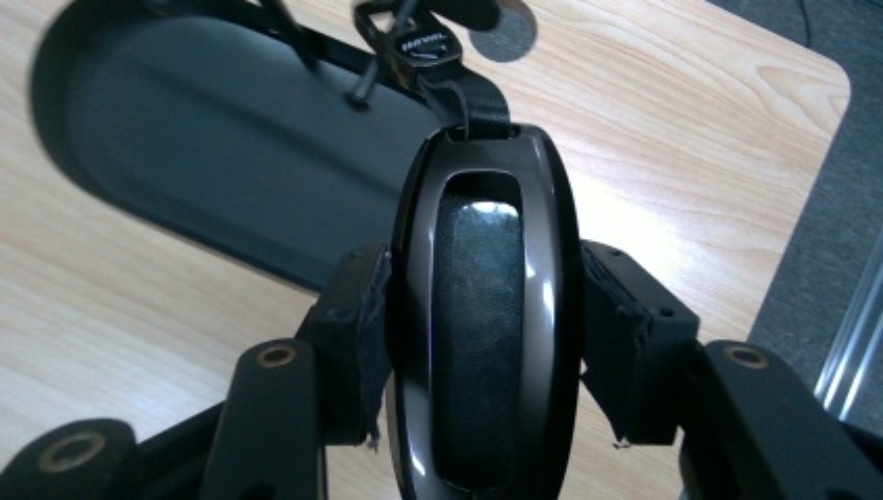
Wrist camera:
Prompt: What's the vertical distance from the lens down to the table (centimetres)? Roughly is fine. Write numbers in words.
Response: thirty-one centimetres

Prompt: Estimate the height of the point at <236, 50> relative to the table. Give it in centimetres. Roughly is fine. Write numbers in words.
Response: zero centimetres

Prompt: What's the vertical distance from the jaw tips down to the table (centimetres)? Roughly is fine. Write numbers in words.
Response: twenty centimetres

